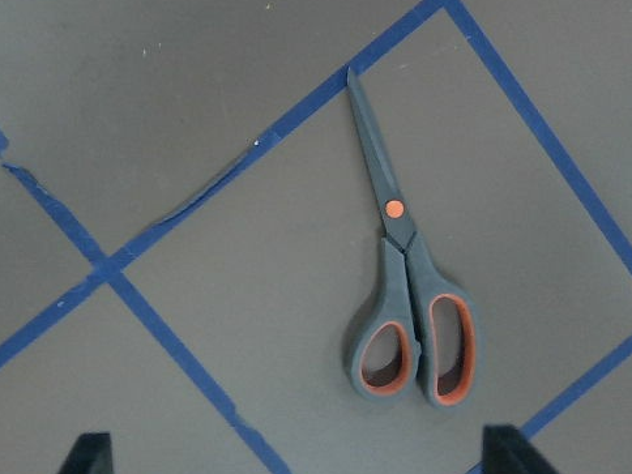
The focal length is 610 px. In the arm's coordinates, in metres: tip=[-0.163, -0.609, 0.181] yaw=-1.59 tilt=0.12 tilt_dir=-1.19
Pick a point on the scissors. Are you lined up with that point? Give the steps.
Scissors: pixel (409, 317)
Going straight down, the gripper lands at: (235, 308)
Offset right in the image ≈ 0.096 m
Offset up in the image ≈ -0.007 m
Image right, in the arm's axes = (cos(yaw), sin(yaw)) = (cos(-1.59), sin(-1.59)) = (-0.019, -1.000)
Image up, in the arm's axes = (-sin(yaw), cos(yaw)) = (1.000, -0.019)
Move = offset right × image right + offset up × image up = 0.096 × (-0.019, -1.000) + (-0.007) × (1.000, -0.019) = (-0.009, -0.096) m
Target = tip + move = (-0.163, -0.609) + (-0.009, -0.096) = (-0.172, -0.705) m
Length of the move = √((-0.009)² + (-0.096)²) = 0.096 m
Lined up (within 0.02 m)? 0.096 ≥ 0.02, so no
